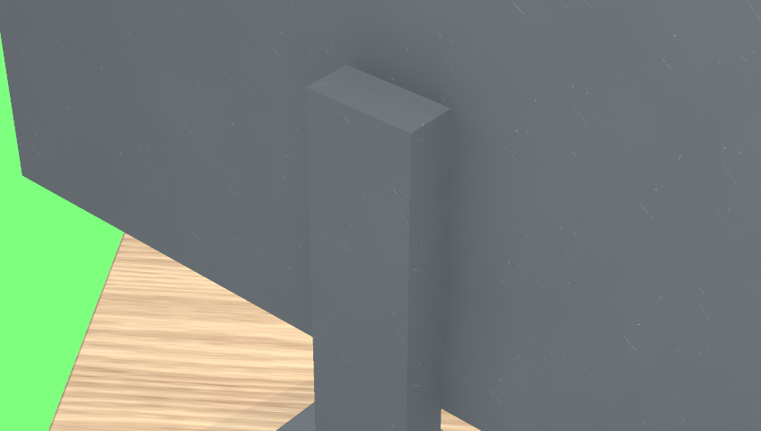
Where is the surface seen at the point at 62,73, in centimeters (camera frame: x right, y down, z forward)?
(-16.2, -7.3, 78.2)

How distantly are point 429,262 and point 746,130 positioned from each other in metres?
0.16

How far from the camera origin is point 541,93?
572 millimetres

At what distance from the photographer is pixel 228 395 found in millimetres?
887

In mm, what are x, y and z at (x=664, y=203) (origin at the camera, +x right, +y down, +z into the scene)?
(103, -4, 556)

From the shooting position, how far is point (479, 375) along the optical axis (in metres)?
0.67

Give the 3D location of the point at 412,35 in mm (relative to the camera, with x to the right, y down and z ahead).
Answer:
(13, -71, 604)

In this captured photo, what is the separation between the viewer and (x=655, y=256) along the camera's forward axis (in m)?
0.57

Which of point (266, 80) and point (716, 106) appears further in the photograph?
point (266, 80)

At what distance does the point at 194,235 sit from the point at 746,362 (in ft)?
1.01

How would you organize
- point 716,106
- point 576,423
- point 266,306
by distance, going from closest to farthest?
point 716,106, point 576,423, point 266,306

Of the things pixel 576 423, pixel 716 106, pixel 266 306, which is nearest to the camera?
pixel 716 106

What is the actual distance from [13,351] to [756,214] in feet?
4.86

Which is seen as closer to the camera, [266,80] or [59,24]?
[266,80]

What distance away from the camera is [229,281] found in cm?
76.4

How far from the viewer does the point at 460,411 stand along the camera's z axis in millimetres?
687

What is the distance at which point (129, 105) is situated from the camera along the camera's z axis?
75.5 cm

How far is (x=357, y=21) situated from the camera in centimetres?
62.1

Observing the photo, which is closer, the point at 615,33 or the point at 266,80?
the point at 615,33

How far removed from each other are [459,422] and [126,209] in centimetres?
22.5

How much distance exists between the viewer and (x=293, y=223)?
27.90 inches

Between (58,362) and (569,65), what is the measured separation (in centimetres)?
140.7
